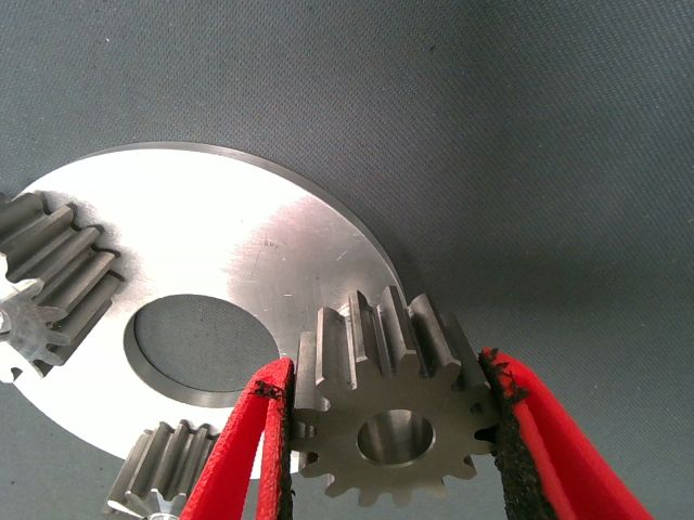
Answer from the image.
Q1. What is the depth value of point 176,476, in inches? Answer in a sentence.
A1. Along the camera's viewing axis, point 176,476 is 5.5 in out.

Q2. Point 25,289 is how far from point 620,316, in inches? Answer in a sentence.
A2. Going straight from point 620,316 to point 25,289 covers 6.6 in.

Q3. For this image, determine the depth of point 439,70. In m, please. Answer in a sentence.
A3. In camera coordinates, point 439,70 has a depth of 0.103 m.

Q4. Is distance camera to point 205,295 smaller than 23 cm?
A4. Yes.

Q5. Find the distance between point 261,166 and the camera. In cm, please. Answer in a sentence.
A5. In camera coordinates, point 261,166 has a depth of 10.8 cm.

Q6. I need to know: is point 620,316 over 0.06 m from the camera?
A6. Yes.

